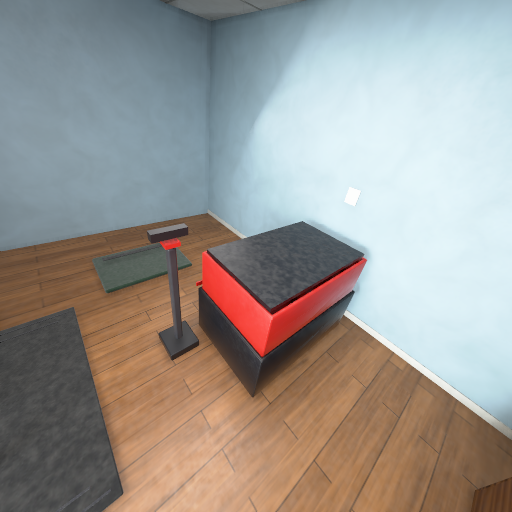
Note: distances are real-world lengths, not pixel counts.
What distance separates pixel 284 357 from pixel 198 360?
0.750m

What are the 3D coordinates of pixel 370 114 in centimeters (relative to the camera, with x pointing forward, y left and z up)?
(186.2, -95.1, 117.5)

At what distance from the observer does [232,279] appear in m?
1.525

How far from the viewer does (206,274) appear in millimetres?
1807

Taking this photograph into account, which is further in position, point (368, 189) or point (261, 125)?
point (261, 125)

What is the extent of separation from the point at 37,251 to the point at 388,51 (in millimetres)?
4161

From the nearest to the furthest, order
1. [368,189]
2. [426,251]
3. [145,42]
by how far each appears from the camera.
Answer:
[426,251], [368,189], [145,42]

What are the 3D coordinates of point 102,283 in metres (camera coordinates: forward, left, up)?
(2.462, 1.686, -0.302)

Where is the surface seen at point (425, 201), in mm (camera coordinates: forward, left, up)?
(1745, -1320, 424)

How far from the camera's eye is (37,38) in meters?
2.133

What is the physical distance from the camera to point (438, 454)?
5.253ft

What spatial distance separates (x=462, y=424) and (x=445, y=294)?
104.1 centimetres

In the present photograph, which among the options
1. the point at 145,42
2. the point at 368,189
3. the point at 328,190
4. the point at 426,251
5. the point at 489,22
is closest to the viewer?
the point at 489,22

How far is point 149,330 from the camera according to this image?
6.918 ft

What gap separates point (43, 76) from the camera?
2.269 meters

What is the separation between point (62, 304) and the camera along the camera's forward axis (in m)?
2.217

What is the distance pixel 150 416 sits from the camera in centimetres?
155.8

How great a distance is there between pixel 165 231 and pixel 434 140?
77.63 inches

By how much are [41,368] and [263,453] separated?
5.725 ft

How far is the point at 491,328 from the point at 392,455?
1.167 meters

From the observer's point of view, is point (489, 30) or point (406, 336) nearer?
point (489, 30)

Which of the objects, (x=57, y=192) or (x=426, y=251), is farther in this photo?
(x=57, y=192)

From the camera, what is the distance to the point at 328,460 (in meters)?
1.490
